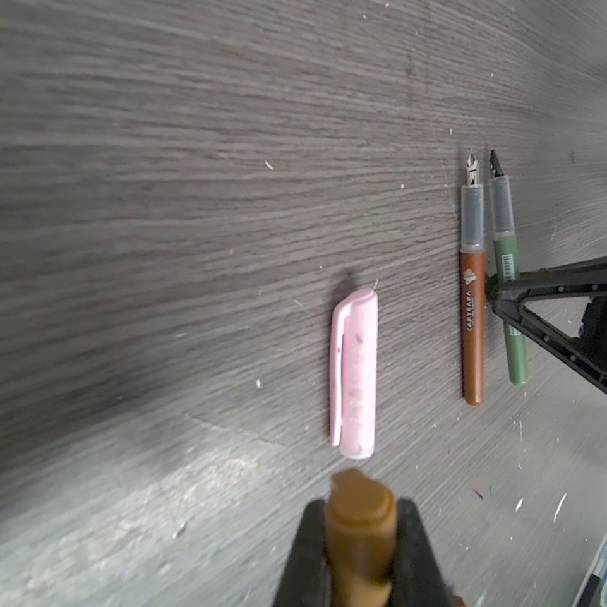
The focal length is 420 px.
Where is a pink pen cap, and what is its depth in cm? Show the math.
Pixel: (354, 378)
Edge pixels: (329, 372), (376, 373)
Size in the image = sqrt((376 - 329)**2 + (373 - 372)**2) = 47 px
Actual size ~ 1.7 cm
Distance from the camera = focal length * actual size / size in the image = 420 * 1.7 / 47 = 15.2 cm
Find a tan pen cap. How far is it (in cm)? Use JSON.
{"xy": [356, 503], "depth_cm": 7.1}
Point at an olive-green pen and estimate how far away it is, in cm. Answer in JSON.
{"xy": [504, 233], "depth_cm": 22.5}
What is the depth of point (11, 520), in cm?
9.0
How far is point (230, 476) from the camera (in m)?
0.129
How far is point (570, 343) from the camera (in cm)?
22.0
